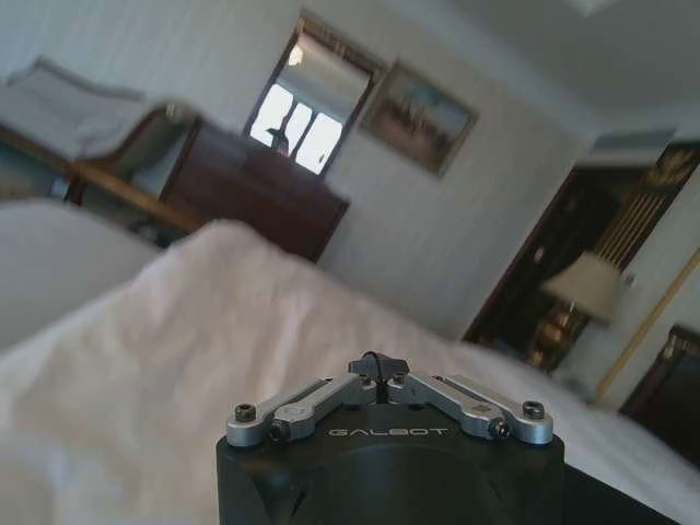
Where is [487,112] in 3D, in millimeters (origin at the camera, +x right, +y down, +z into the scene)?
(1091, -1268, 3483)

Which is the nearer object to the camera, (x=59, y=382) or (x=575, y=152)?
(x=59, y=382)

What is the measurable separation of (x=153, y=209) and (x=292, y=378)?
3.483 feet

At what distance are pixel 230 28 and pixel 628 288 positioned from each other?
10.413ft

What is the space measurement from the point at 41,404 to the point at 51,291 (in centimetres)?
62.8

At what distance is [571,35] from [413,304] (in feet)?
7.433

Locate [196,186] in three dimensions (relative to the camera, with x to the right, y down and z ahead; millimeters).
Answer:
(-1043, -549, 2876)

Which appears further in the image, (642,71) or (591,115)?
(591,115)

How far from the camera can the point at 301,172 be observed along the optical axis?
9.647ft

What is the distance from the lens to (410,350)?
130.4cm

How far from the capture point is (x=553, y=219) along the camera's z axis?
11.887 feet

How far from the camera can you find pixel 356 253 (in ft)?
11.887

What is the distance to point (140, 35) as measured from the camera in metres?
3.039

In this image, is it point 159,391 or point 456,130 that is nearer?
point 159,391

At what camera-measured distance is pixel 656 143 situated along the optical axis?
2.905m

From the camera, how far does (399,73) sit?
331.3 centimetres

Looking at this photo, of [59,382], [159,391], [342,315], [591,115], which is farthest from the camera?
[591,115]

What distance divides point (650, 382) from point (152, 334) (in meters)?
2.315

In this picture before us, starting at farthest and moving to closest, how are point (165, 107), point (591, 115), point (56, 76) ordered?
1. point (591, 115)
2. point (56, 76)
3. point (165, 107)

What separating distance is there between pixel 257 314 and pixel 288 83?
9.023 ft

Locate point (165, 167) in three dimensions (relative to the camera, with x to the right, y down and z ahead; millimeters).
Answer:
(-1404, -757, 3229)

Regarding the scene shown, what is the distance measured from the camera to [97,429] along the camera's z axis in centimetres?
39.8

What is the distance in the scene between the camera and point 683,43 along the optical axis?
7.590 ft
